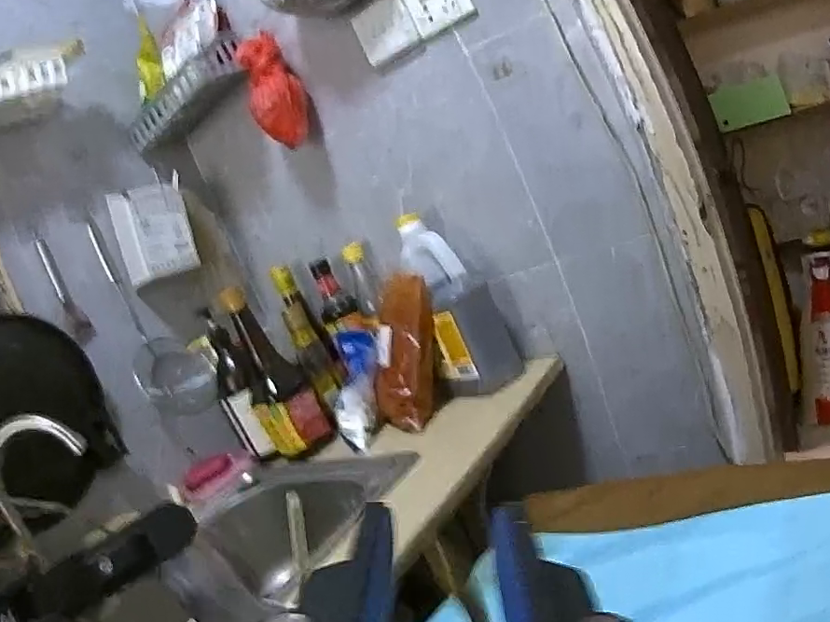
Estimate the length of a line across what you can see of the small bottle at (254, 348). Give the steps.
True span ≈ 26.7 cm
Opposite edges: (222, 291), (313, 452)
Apparent span = √((313 − 222)² + (452 − 291)²) = 185 px
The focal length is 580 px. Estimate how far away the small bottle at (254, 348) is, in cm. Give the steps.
Depth = focal length × true span / apparent span = 580 × 26.7 / 185 = 83.7 cm
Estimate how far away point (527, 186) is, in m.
0.698
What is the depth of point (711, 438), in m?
0.720
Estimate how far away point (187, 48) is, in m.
0.734
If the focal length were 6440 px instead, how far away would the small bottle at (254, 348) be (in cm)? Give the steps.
Depth = focal length × true span / apparent span = 6440 × 26.7 / 185 = 929.4 cm
